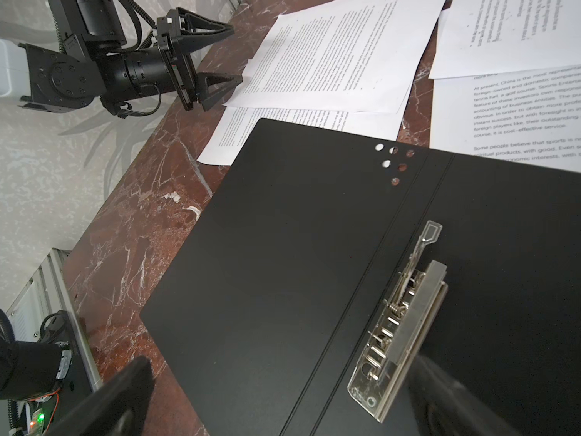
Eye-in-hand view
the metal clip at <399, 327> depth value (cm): 17.3
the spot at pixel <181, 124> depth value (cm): 50.8
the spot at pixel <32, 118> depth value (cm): 47.8
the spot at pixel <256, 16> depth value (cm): 55.0
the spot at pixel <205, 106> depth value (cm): 41.6
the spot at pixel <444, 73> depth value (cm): 27.0
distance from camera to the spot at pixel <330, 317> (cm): 22.0
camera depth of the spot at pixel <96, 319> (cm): 37.3
